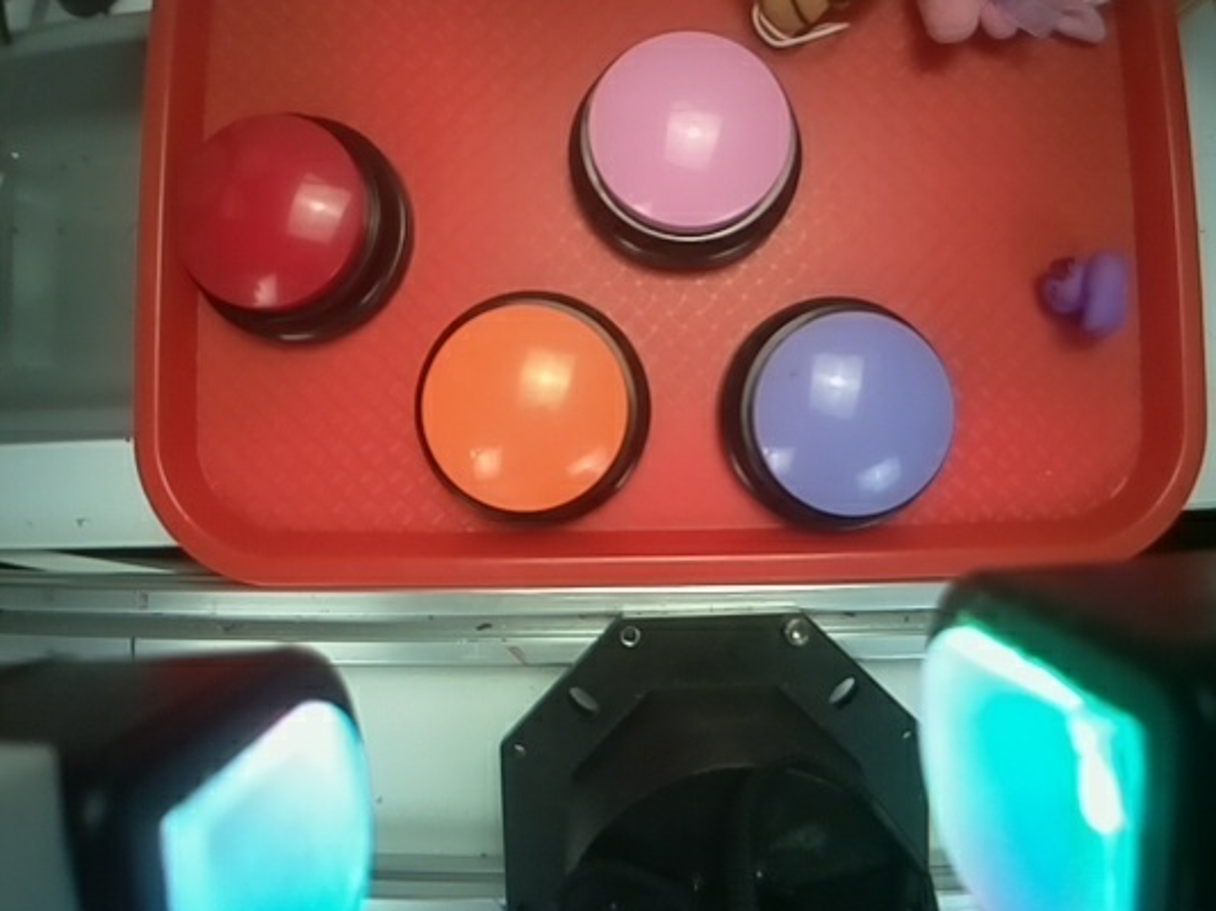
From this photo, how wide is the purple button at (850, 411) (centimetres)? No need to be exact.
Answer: 7 cm
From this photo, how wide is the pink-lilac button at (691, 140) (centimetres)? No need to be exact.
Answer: 8 cm
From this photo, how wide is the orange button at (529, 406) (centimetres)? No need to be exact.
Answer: 8 cm
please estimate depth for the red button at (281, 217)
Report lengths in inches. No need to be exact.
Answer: 10 in
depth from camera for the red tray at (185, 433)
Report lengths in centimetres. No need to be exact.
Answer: 29 cm
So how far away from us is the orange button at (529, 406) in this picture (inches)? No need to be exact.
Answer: 10 in
